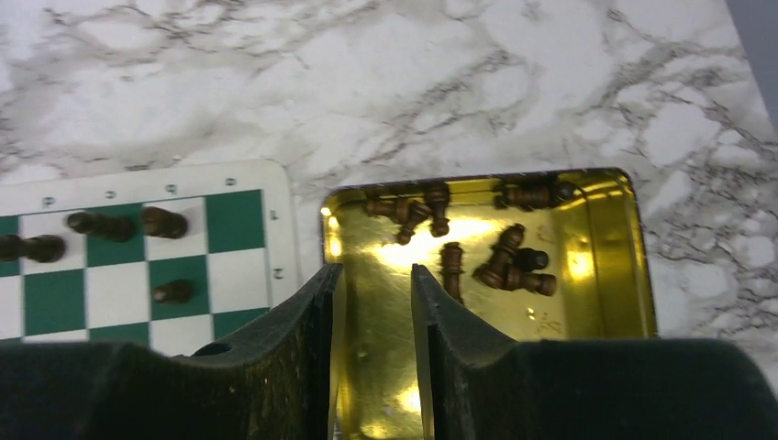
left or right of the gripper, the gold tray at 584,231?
right
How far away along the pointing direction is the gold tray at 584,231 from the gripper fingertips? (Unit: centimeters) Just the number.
8
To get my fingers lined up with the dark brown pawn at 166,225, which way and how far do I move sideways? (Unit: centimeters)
12 left
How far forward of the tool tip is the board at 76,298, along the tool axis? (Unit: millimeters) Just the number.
38
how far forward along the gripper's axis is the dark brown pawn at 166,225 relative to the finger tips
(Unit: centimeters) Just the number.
6
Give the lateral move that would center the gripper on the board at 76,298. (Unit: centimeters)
19 left
